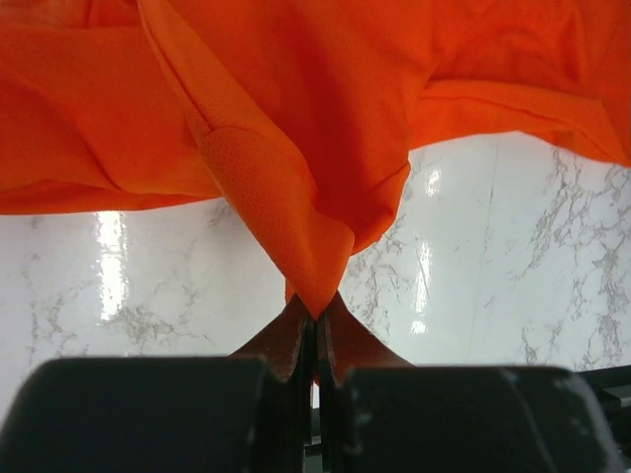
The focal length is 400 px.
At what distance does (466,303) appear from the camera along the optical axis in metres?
0.33

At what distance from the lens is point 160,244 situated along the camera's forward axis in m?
0.24

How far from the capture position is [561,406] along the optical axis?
30mm

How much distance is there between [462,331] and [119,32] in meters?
0.32

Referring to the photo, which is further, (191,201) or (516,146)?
(516,146)

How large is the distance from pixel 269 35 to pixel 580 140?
0.841 feet

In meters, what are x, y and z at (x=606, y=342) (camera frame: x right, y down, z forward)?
(0.292, 0.107, 0.389)

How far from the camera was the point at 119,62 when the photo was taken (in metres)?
0.20

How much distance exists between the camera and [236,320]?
26.8 cm

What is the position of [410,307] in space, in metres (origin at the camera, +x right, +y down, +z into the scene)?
(0.074, 0.055, 0.309)

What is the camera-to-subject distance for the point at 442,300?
317 mm

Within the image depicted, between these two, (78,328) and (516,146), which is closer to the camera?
(78,328)

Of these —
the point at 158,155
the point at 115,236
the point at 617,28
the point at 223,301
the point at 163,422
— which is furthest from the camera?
the point at 617,28

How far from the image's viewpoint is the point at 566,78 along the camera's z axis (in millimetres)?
297

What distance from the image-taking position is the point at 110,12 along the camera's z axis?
0.667ft

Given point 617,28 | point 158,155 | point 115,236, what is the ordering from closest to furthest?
1. point 158,155
2. point 115,236
3. point 617,28

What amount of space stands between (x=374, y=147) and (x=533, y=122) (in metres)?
0.15

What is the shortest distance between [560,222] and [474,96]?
155mm

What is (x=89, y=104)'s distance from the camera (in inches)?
7.97

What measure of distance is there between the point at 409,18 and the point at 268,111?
0.348 ft

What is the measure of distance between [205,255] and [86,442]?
0.23 meters

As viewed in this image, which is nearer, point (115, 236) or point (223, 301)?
point (115, 236)

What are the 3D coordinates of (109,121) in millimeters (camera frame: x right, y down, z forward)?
(-107, -60, 206)
